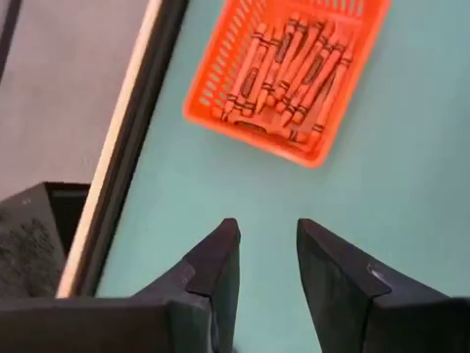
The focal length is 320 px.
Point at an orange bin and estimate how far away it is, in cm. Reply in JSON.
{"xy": [280, 74], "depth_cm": 28.9}
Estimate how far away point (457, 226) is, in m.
0.26
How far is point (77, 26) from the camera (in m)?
1.27
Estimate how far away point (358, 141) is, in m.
0.28
